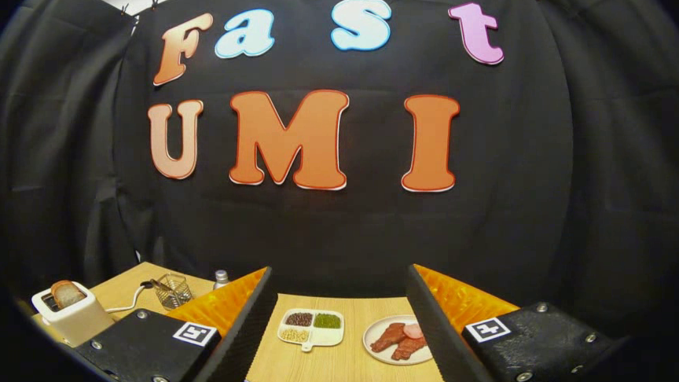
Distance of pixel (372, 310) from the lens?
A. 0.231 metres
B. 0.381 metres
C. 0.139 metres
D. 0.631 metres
D.
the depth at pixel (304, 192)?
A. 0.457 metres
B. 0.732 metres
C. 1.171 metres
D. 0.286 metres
B.
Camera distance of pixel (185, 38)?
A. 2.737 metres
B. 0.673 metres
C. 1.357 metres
B.
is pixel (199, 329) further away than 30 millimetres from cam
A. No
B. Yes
B.
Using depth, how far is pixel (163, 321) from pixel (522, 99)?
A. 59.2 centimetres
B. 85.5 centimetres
B.
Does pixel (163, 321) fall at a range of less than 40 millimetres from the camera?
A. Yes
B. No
B.
